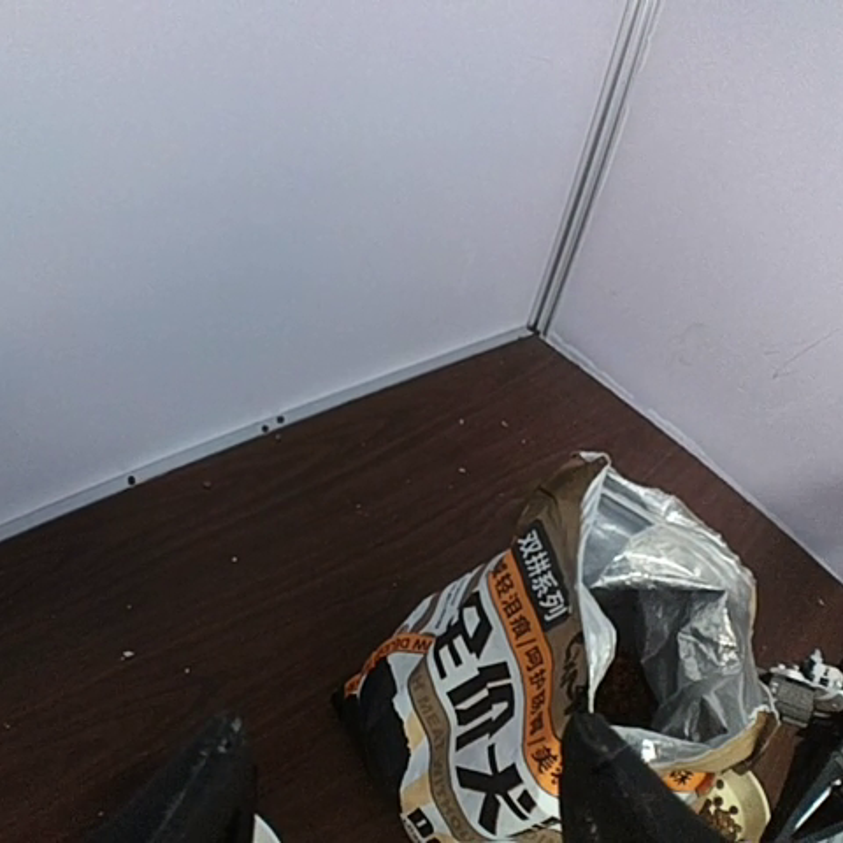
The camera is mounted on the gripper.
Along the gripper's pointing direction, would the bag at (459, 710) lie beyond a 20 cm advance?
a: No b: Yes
a
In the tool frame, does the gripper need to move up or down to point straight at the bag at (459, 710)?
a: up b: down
b
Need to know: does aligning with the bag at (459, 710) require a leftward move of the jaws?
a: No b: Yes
a
